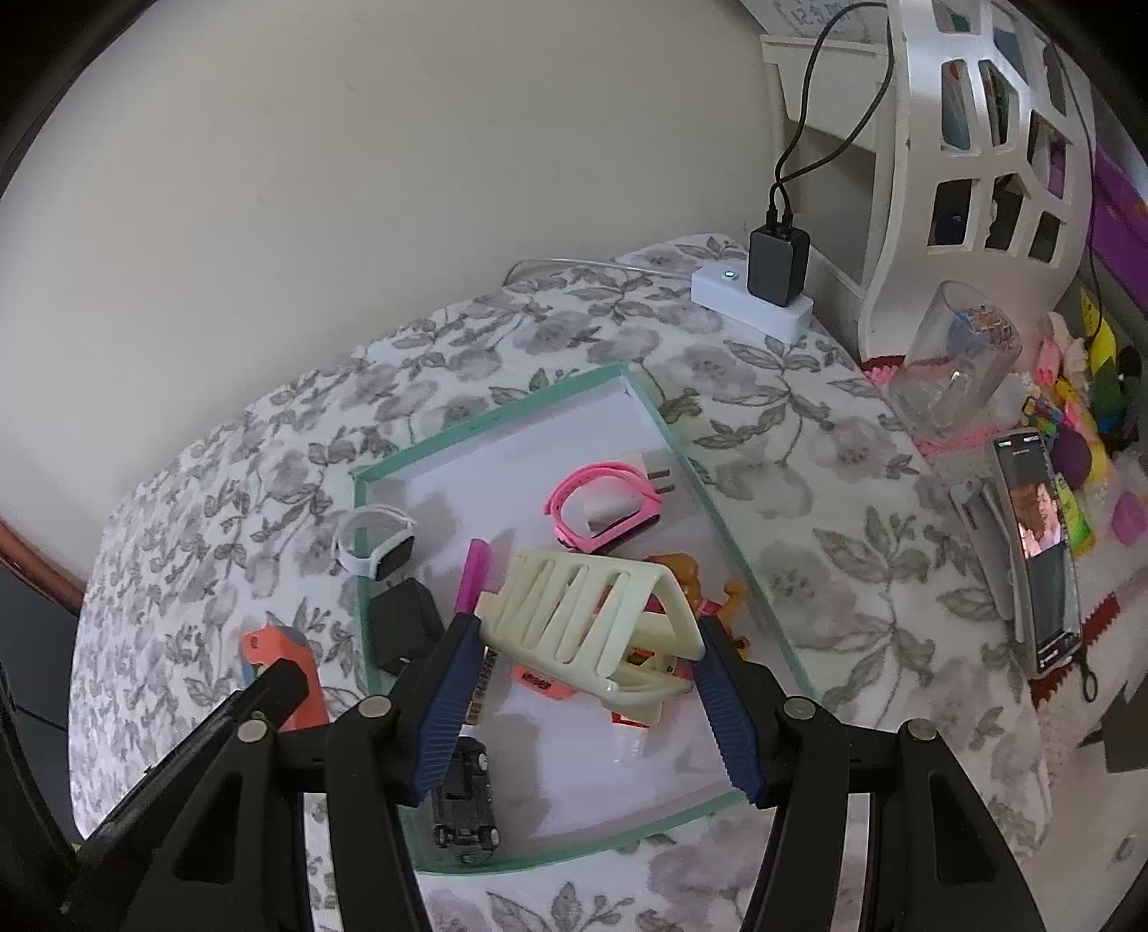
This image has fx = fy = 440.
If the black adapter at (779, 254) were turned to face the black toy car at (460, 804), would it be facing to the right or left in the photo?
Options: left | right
left
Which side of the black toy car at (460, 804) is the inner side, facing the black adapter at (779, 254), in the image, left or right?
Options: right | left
right
